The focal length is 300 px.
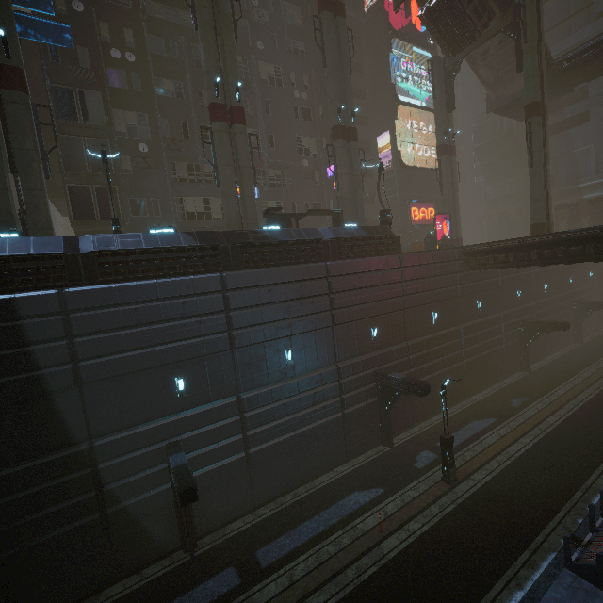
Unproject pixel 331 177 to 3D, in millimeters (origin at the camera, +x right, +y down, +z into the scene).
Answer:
(2875, -12001, 29203)

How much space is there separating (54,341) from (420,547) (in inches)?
642

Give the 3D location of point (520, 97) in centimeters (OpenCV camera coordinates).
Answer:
(2167, -2018, 2983)

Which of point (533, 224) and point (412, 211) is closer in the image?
point (533, 224)

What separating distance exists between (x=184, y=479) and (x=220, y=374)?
4724mm

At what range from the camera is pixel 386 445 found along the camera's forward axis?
19156mm

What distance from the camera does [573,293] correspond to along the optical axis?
33969mm

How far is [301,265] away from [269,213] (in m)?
5.31

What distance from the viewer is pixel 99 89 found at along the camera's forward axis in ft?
64.0

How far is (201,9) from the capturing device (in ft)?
57.5

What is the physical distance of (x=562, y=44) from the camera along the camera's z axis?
37.3 meters

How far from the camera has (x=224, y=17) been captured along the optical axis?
718 inches

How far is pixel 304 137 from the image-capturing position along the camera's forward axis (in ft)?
95.8

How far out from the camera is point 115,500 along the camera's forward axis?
12.0 metres

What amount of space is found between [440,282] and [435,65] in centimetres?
2178

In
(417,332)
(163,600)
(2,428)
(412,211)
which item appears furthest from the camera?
(412,211)

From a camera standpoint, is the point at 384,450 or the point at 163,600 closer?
the point at 163,600

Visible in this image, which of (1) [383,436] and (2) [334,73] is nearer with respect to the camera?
(1) [383,436]

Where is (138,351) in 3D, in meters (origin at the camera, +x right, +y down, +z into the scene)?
(-6.69, 2.07, 12.41)

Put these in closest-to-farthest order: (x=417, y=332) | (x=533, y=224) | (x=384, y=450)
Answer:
(x=384, y=450) < (x=417, y=332) < (x=533, y=224)

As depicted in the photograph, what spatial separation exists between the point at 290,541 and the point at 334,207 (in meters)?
25.8

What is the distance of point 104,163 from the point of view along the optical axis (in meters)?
15.1

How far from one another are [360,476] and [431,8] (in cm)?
3343
